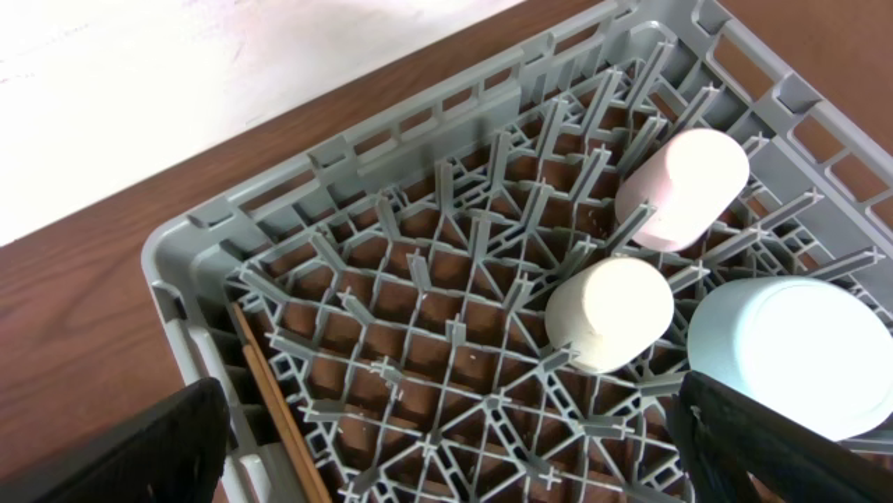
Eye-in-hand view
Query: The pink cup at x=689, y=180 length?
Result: about 10.0 cm
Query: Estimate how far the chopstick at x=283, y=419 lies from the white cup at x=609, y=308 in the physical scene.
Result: about 24.8 cm
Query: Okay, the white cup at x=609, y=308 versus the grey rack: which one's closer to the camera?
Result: the white cup
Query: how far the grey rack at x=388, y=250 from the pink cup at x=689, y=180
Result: about 23.9 cm
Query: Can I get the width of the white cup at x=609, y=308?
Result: about 7.2 cm
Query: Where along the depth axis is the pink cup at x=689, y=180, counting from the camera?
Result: about 31.0 cm
